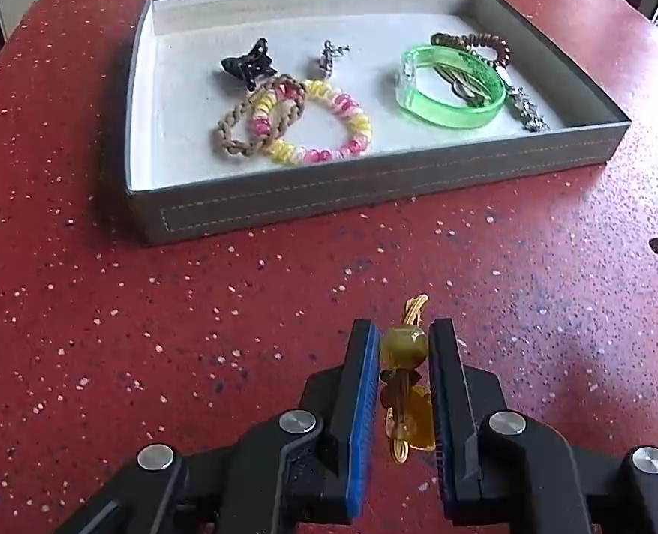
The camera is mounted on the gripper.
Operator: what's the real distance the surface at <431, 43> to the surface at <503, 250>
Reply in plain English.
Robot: In the real scene, the surface at <431, 43> and the surface at <503, 250> are separated by 179 millimetres, point to point.
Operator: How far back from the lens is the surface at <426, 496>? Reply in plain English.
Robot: Measured from the camera, the surface at <426, 496> is 155 millimetres away.
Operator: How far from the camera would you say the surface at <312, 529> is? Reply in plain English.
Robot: The distance from the camera to the surface at <312, 529> is 148 millimetres.
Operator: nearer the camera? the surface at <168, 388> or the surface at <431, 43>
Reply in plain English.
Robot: In the comparison between the surface at <168, 388> and the surface at <431, 43>, the closer to the camera is the surface at <168, 388>.
